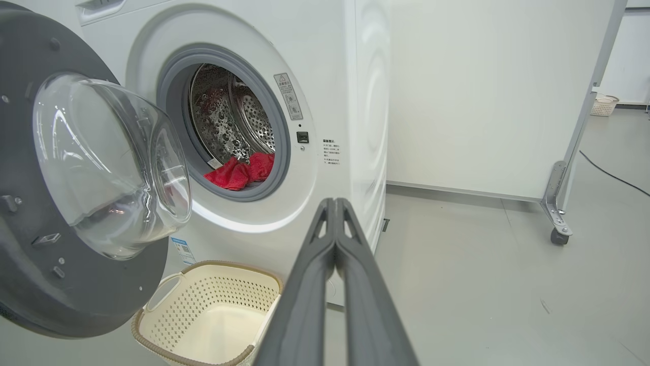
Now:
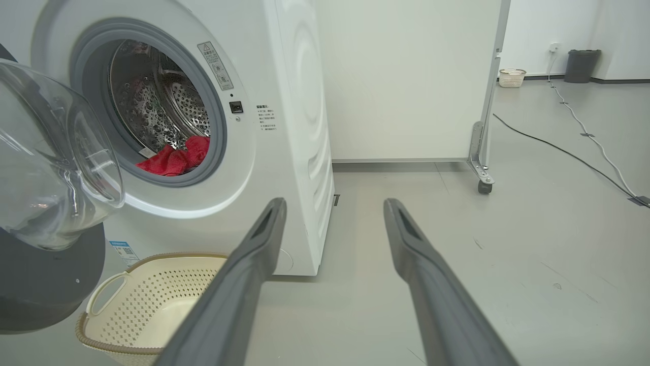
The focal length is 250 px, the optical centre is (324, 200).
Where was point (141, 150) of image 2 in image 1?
[209, 161]
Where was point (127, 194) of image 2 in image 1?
[193, 201]
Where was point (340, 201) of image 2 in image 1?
[390, 226]
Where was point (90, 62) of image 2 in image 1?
[175, 80]
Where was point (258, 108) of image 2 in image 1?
[324, 141]
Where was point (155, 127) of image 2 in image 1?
[224, 135]
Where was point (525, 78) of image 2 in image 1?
[617, 106]
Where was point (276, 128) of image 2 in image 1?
[339, 163]
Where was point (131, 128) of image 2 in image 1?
[203, 137]
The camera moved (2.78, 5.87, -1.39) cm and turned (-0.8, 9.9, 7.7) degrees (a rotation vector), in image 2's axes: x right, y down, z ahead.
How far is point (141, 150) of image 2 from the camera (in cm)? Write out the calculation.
Same point in image 1: (209, 161)
Lens distortion: small
Corrected for the turn = (209, 161) rotated by (0.8, -9.9, -7.7) degrees = (146, 174)
Parallax in y = 174 - 150 = 24 px
Pixels from centre = 174 - 200 = -26 px
Depth = (focal length × move down - pixels from centre × move ahead) / parallax = (250 × 5.87 - (-26) × (-1.39)) / 24 = (1467.5 - 36.14) / 24 = 1431.36 / 24 = 59.6 cm
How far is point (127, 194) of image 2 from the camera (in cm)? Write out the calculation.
Same point in image 1: (193, 201)
Lens distortion: small
Corrected for the turn = (193, 201) rotated by (0.8, -9.9, -7.7) degrees = (133, 220)
Parallax in y = 220 - 194 = 26 px
Pixels from centre = 220 - 200 = 20 px
Depth = (focal length × move down - pixels from centre × move ahead) / parallax = (250 × 5.87 - 20 × (-1.39)) / 26 = (1467.5 - (-27.8)) / 26 = 1495.3 / 26 = 57.5 cm
